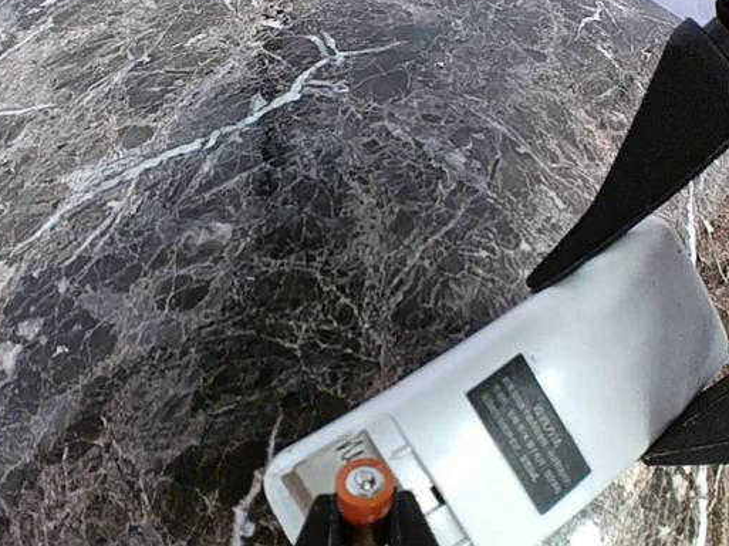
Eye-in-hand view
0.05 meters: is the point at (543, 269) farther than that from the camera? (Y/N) Y.
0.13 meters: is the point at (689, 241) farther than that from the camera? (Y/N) Y.
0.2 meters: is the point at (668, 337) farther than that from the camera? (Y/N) N.
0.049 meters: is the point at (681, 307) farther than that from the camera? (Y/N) Y.
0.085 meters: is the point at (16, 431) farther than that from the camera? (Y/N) Y.
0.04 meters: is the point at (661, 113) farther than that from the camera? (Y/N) Y.
